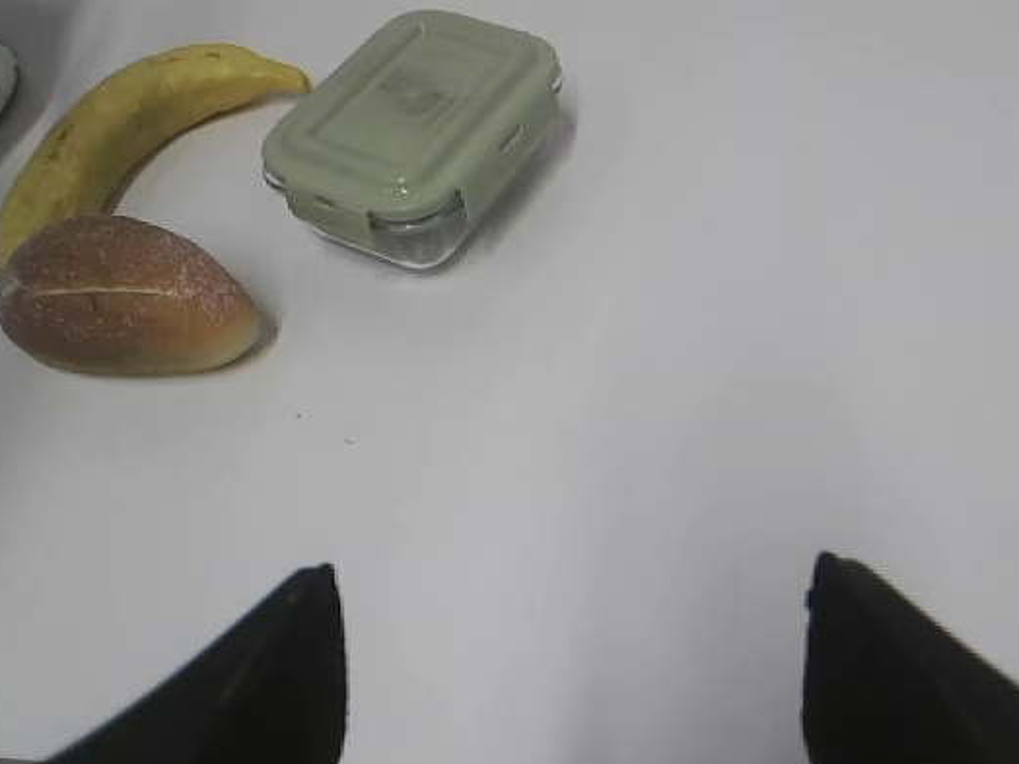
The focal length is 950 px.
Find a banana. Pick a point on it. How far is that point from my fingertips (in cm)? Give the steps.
Where the fingertips would meet: pixel (573, 630), depth ~ 12.1 cm
Banana: pixel (121, 117), depth ~ 49.5 cm
Ahead = object depth - fingertip depth = 49.5 - 12.1 = 37.4 cm
Right of the fingertips ~ -23.6 cm
Down from the fingertips ~ -18.7 cm
Straight-line distance = sqrt(ahead**2 + right**2 + down**2) = sqrt(37.4**2 + (-23.6)**2 + (-18.7)**2) = 48.0 cm
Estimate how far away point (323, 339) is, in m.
0.45
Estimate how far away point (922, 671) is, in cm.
9.0
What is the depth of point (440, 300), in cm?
45.5
